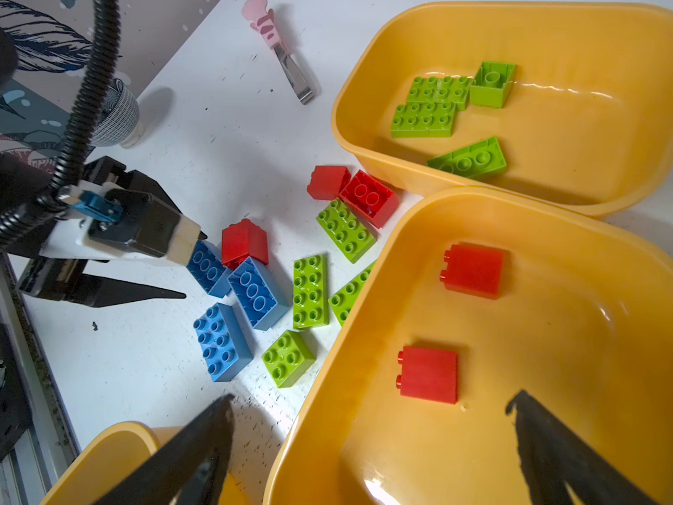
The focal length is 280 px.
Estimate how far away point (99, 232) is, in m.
0.169
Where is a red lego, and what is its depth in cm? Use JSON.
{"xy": [428, 379], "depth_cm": 20.0}
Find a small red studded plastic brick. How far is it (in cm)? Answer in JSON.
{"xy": [366, 195], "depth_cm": 27.1}
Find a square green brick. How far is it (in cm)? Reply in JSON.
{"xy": [288, 358], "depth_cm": 23.7}
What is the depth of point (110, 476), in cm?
23.5
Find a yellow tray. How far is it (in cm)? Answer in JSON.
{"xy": [588, 127], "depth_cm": 24.5}
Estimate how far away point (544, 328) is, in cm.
20.1
